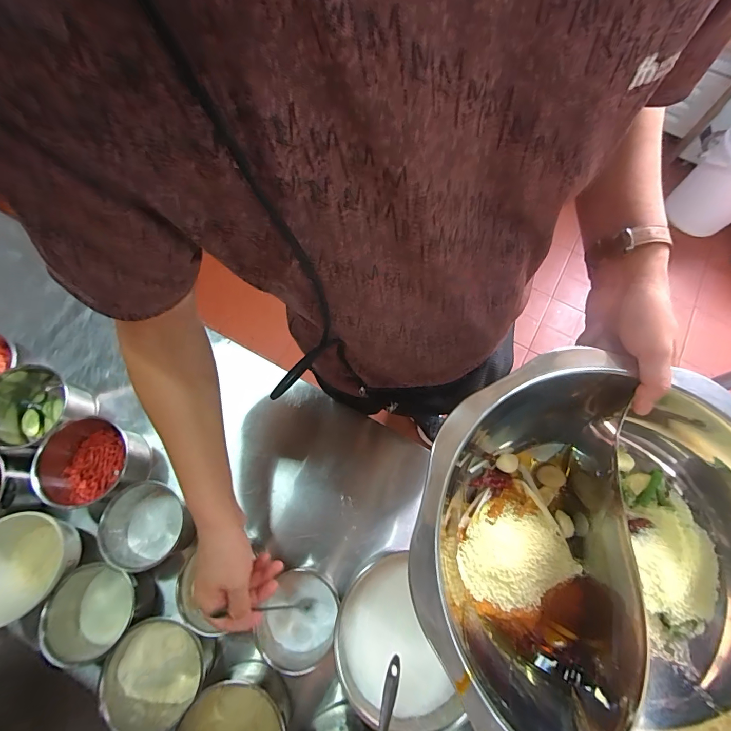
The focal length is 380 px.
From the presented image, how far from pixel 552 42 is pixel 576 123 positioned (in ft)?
0.189

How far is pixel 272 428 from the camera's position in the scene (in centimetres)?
68.8

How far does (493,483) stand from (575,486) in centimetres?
9.5

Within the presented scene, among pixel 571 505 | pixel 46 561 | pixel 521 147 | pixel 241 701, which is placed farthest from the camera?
pixel 46 561

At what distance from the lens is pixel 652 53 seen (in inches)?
8.20

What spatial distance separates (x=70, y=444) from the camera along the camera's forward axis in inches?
24.46

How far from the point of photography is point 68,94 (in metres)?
0.153

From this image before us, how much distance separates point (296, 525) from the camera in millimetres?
648

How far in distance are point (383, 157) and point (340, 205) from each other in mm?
43

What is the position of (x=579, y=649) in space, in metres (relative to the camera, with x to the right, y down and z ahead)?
(0.210, 0.279, 0.368)

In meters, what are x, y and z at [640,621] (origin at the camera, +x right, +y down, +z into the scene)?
(0.223, 0.208, 0.305)

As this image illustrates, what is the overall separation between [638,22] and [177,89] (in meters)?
0.229

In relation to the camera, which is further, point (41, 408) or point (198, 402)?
point (41, 408)

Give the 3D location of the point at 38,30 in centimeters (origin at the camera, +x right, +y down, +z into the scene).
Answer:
(-12.0, -12.3, 13.7)

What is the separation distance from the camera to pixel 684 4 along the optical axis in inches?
7.61

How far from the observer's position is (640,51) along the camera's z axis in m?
0.204

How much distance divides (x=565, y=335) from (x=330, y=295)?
1674mm

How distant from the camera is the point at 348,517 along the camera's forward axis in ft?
2.147

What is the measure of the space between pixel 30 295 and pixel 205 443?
2.056 feet

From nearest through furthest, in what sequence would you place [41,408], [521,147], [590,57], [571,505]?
[590,57], [521,147], [571,505], [41,408]

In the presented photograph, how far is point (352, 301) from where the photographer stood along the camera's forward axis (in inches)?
12.35

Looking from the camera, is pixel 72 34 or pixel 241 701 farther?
pixel 241 701

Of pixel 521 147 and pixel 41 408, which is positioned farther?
pixel 41 408
